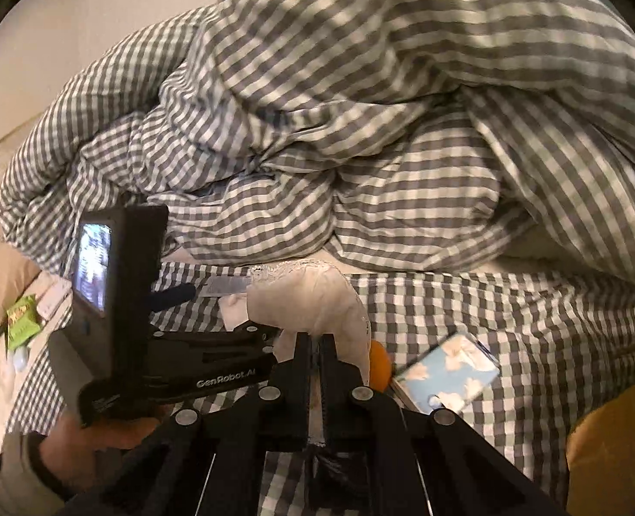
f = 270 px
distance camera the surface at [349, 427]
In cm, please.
~6.3 cm
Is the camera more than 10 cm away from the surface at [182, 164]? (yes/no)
Yes
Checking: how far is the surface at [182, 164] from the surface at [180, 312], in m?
~0.184 m
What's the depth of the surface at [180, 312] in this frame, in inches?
~11.1 in
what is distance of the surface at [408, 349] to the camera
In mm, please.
~207 mm
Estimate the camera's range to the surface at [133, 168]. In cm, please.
~31.6 cm
